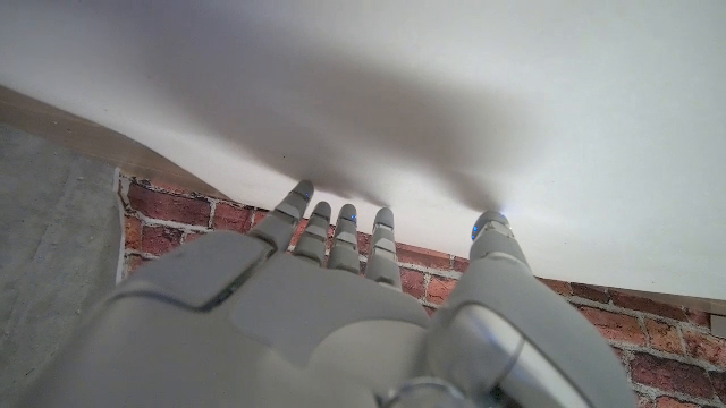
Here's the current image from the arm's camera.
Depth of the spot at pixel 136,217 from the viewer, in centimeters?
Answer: 50.9 cm.
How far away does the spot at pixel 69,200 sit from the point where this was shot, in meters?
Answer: 0.416 m.
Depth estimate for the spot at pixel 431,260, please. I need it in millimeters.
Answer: 601 mm.
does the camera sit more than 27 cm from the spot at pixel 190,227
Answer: Yep.
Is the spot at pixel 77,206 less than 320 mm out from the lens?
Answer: Nope.
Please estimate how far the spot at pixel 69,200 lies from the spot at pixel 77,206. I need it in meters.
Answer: 0.015 m.
